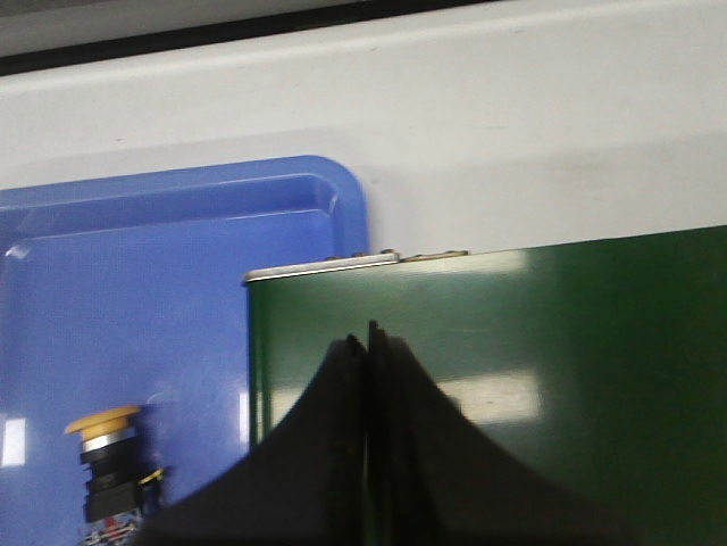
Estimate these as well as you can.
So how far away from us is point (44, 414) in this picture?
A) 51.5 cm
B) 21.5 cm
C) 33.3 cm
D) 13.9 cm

C

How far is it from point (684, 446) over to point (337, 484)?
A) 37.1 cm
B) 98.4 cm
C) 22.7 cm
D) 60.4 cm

C

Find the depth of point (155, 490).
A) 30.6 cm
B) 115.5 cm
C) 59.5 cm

A

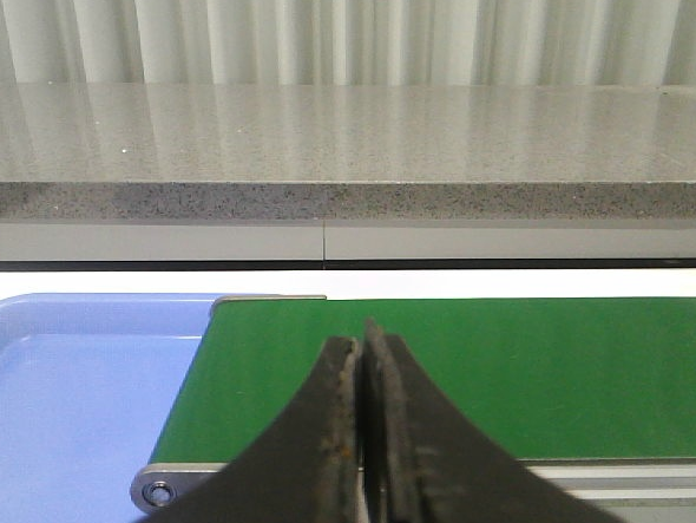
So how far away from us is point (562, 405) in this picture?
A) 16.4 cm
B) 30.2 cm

B

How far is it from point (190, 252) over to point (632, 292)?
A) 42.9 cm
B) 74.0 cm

A

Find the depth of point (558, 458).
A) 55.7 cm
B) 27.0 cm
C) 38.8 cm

B

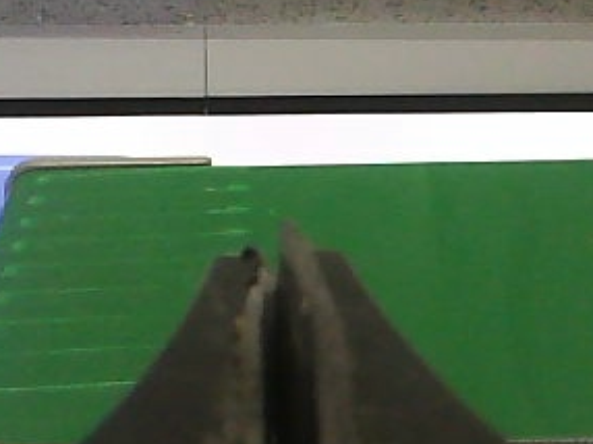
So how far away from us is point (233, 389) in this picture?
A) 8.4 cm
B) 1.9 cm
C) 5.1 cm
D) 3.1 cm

A

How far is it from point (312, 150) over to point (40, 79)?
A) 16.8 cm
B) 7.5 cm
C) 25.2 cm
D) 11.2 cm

A

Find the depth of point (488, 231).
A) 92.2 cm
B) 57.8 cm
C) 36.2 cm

C

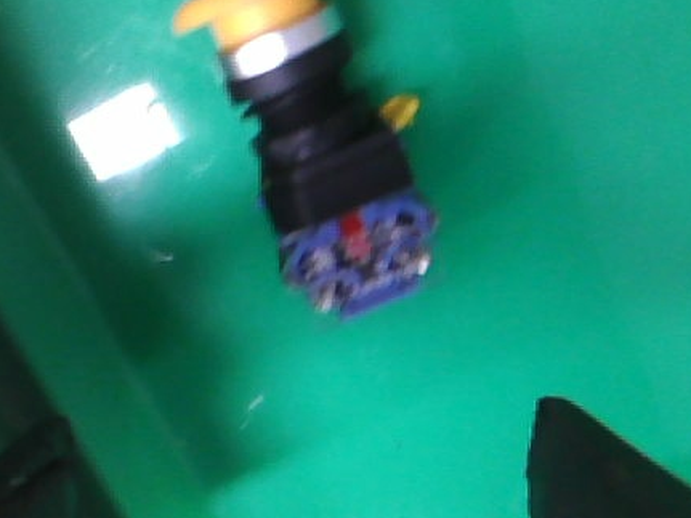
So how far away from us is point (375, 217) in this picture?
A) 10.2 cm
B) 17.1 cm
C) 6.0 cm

B

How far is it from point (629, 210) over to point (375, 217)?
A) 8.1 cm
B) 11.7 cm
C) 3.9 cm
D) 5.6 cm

A

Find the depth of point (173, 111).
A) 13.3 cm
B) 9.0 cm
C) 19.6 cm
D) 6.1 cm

C

